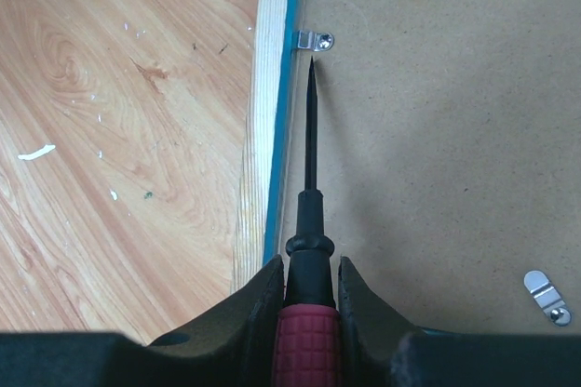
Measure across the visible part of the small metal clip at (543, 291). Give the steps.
Real size ≈ 2.3 cm
Edges: (529, 272), (567, 324)
Size in pixels = √((567 - 529)² + (324 - 272)²) = 64 px
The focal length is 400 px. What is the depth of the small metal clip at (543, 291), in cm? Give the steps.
Distance = focal length × real size / size in pixels = 400 × 2.3 / 64 = 14.4 cm
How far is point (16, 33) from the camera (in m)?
0.260
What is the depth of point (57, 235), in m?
0.242
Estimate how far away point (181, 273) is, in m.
0.210
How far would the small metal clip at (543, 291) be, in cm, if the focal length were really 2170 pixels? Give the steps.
Distance = focal length × real size / size in pixels = 2170 × 2.3 / 64 = 78.0 cm
